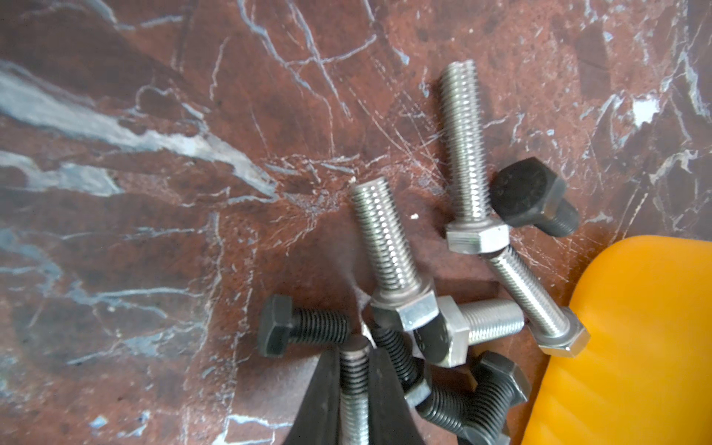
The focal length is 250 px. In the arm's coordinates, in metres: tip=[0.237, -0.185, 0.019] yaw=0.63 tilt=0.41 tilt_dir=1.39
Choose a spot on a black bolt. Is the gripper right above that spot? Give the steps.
Black bolt: at (527, 190)
Going straight down, the gripper lands at: (354, 363)
Gap right in the picture ≈ 0.069 m
Gap up in the picture ≈ 0.060 m
Picture right, in the arm's axes = (cos(yaw), sin(yaw)) = (cos(0.63), sin(0.63)) = (0.808, 0.589)
Picture up, in the arm's axes = (-sin(yaw), cos(yaw)) = (-0.589, 0.808)
Move = gap right · picture right + gap up · picture up = 0.069 · (0.808, 0.589) + 0.060 · (-0.589, 0.808) = (0.020, 0.089) m
Target = tip + move = (0.237, -0.185) + (0.020, 0.089) = (0.257, -0.096) m
Length of the move = √(0.020² + 0.089²) = 0.091 m
Lined up (within 0.02 m)? 0.091 ≥ 0.02, so no
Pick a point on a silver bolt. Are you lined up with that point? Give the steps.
Silver bolt: at (404, 305)
Going straight down, the gripper lands at: (354, 363)
Gap right in the picture ≈ 0.014 m
Gap up in the picture ≈ 0.026 m
Picture right, in the arm's axes = (cos(yaw), sin(yaw)) = (cos(0.63), sin(0.63)) = (0.808, 0.589)
Picture up, in the arm's axes = (-sin(yaw), cos(yaw)) = (-0.589, 0.808)
Move = gap right · picture right + gap up · picture up = 0.014 · (0.808, 0.589) + 0.026 · (-0.589, 0.808) = (-0.004, 0.029) m
Target = tip + move = (0.237, -0.185) + (-0.004, 0.029) = (0.233, -0.156) m
Length of the move = √((-0.004)² + 0.029²) = 0.029 m
Lined up (within 0.02 m)? 0.029 ≥ 0.02, so no
